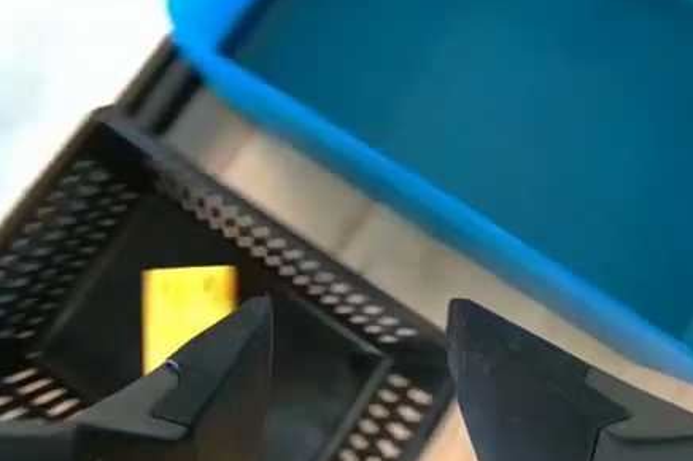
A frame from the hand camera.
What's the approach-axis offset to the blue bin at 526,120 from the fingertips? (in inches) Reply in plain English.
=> Along where the gripper points, the separation between its tips and the blue bin at 526,120 is 5.7in.
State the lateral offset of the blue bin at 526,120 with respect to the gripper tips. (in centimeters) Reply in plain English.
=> Measured left/right from the fingertips, the blue bin at 526,120 sits 8.4cm right.
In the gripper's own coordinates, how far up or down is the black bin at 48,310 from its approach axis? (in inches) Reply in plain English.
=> The gripper's vertical error to the black bin at 48,310, expressed in its own frame, is 1.7in down.
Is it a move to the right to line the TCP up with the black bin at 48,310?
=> no
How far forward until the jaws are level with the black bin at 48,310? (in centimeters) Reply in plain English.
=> The gripper's remaining advance to be level with the black bin at 48,310 is 8.6cm.
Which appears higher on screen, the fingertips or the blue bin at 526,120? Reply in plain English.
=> In the camera image, the blue bin at 526,120 appears higher than the fingertips.
